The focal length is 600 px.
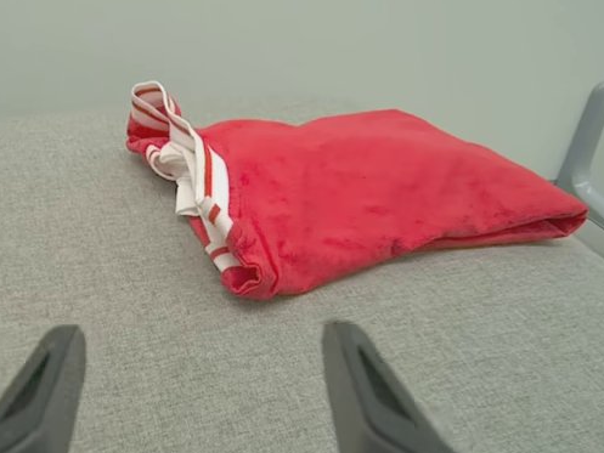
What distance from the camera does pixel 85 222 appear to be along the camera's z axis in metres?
0.30

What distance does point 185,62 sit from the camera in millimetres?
765

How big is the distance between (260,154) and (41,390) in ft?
0.80

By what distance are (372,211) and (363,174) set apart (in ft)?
0.09

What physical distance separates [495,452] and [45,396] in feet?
0.62

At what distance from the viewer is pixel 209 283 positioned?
0.897 ft

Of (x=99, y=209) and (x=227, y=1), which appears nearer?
(x=99, y=209)

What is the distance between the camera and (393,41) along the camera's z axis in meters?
0.86

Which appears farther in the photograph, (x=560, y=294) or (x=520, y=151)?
(x=520, y=151)

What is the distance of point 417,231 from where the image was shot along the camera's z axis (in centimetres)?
30.9

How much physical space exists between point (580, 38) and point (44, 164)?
0.84 meters

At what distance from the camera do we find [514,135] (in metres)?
1.01

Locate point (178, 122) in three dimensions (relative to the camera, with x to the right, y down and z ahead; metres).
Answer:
(-0.065, -0.055, 0.316)

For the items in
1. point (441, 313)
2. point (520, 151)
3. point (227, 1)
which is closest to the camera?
point (441, 313)

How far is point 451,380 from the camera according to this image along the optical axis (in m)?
0.25

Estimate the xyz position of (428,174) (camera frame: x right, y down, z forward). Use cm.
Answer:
(6.4, -2.6, 33.7)

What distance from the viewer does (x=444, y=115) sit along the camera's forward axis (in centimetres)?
94.8

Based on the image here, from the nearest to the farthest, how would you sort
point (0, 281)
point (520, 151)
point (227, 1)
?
point (0, 281), point (227, 1), point (520, 151)

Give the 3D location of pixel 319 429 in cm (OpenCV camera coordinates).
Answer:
(0.6, 7.3, 21.6)

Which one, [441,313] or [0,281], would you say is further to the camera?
[441,313]

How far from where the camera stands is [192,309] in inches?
10.12

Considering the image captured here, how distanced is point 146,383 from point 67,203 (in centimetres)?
14.0

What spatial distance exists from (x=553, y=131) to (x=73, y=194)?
88.5 cm
